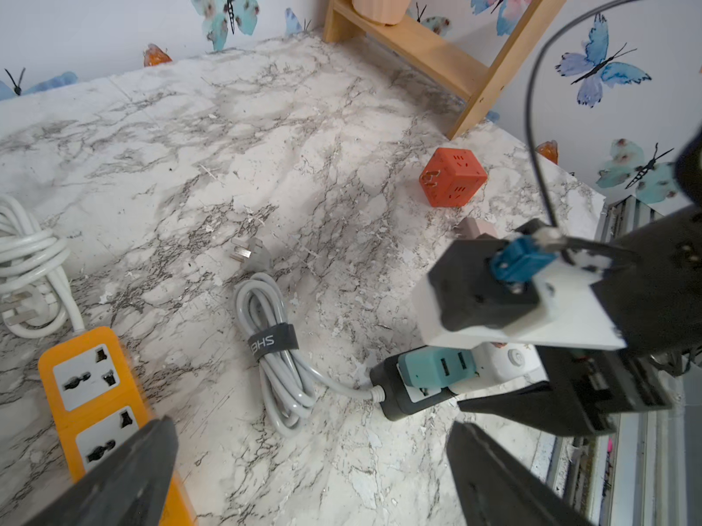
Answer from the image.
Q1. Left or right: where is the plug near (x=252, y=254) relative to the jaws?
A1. Left.

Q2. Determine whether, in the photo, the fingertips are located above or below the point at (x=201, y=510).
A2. Above.

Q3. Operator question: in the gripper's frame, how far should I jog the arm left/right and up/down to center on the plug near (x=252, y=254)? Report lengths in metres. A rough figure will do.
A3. Left: 0.06 metres, then down: 0.05 metres.

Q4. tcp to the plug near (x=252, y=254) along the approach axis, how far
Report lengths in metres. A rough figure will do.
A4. 0.23 metres.

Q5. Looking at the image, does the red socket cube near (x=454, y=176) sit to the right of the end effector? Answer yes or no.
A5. Yes.

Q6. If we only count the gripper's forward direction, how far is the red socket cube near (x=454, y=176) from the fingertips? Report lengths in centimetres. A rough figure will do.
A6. 35 centimetres.

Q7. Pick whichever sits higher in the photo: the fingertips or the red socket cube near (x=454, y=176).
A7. The red socket cube near (x=454, y=176).

